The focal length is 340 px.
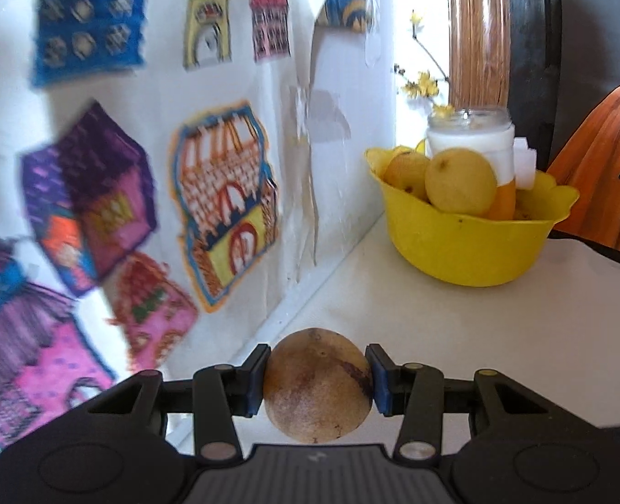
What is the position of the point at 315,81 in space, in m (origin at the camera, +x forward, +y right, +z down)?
(0.243, 0.003, -0.135)

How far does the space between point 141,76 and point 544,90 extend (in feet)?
2.043

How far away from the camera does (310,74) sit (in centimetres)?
23.5

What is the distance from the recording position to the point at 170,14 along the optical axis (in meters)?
0.118

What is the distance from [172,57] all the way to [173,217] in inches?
3.05

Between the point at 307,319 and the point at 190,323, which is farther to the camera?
the point at 307,319

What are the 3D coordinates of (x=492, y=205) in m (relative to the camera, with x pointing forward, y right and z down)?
(0.257, 0.154, -0.041)

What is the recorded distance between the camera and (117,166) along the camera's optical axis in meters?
0.121

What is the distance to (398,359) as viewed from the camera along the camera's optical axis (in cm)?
24.5

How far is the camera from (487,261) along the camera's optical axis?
26.4cm

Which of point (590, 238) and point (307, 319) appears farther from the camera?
point (590, 238)

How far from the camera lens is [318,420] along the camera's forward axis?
10.6cm

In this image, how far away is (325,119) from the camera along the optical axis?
0.884 ft

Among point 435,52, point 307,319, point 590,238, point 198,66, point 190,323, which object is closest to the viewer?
point 198,66

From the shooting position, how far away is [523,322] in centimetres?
26.0

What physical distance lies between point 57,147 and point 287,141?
0.499 ft

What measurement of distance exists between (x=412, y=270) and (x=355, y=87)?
190 mm

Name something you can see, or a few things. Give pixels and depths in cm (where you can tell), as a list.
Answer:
- large brown-spotted yellow fruit [317, 388]: 10.8 cm
- glass jar [475, 136]
- yellow bowl [466, 246]: 25.8 cm
